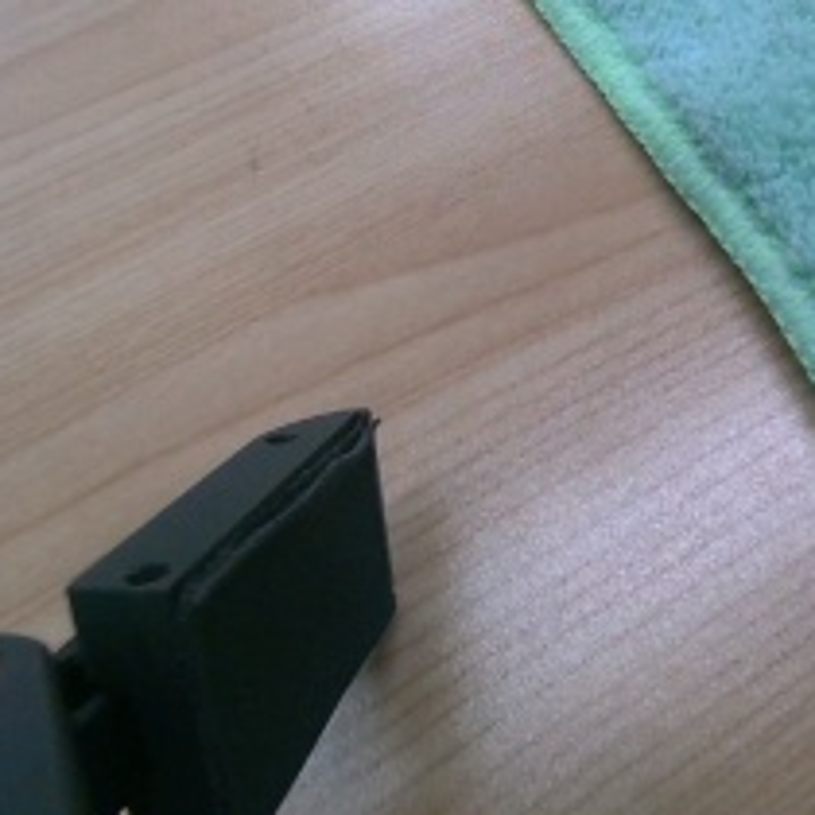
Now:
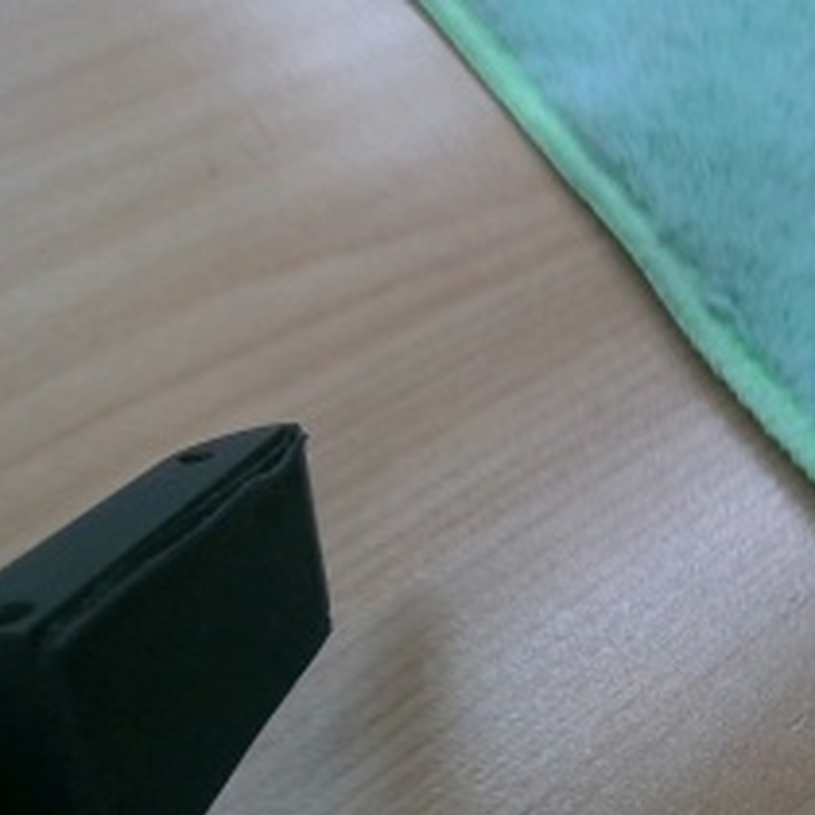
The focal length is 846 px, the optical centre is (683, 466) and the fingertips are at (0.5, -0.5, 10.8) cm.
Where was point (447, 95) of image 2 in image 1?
[528, 69]
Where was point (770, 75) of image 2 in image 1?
out of view
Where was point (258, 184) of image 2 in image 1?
[307, 181]
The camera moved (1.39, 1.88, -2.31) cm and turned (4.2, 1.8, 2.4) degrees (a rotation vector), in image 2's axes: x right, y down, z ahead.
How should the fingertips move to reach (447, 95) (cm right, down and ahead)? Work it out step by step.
In image 1: (528, 69)
Lens distortion: small
With the camera's turn undone = (528, 69) rotated by (-4.2, -1.8, -2.4) degrees = (491, 147)
Shift in y = 147 − 95 = 52 px
Pixels from centre = 147 − 466 = -319 px
Depth = (focal length × move down − pixels from centre × move ahead) ÷ shift = (846 × 1.88 − (-319) × (-2.31)) ÷ 52 = (1590.48 − 736.89) ÷ 52 = 853.59 ÷ 52 = 16.4 cm
Right of the camera = (x − centre x) × depth ÷ focal length = (447 − 683) × 16.4 ÷ 846 = -4.6 cm
Down from the camera = (y − centre y) × depth ÷ focal length = (95 − 466) × 16.4 ÷ 846 = -7.2 cm
Offset = (right, down, depth) − fingertips = (-4.6, -7.2, 16.4) − (0.5, -0.5, 10.8) = (-5.1, -6.7, 5.6) cm
Would the fingertips close on that exact spot? no
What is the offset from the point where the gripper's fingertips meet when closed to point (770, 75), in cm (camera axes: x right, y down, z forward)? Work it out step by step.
In image 1: out of view, so can't triangulate
Estimated depth ≈ 15.7 cm
Right of the camera = (x − centre x) × depth ÷ focal length = (770 − 683) × 15.7 ÷ 846 = 1.6 cm
Down from the camera = (y − centre y) × depth ÷ focal length = (75 − 466) × 15.7 ÷ 846 = -7.3 cm
Offset = (right, down, depth) − fingertips = (1.6, -7.3, 15.7) − (0.5, -0.5, 10.8) = (1.1, -6.8, 4.9) cm
Would the fingertips close on that exact spot? no
